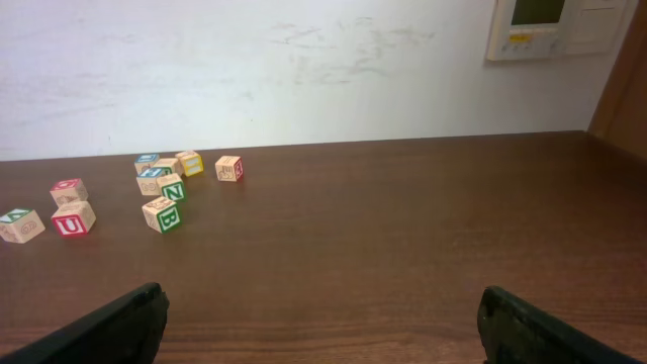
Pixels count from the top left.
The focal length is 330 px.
- I'm trying to figure out if point [277, 324] or the wall panel at [547, 24] is closer to the camera. Which? Tell me briefly.
- Point [277, 324] is nearer the lens.
- Would you say point [161, 304] is behind the white wall at [302, 70], depth-wise, from the camera's view?
- no
- how much further back is point [392, 107] compared to point [115, 256]
[cm] A rough figure will do. Tell me briefly.
- Point [392, 107] is 24 centimeters farther back.
- What is the distance between the camera and point [95, 286], in cm? A rough figure will do. Tell me briefly.
- Close to 33 centimeters.
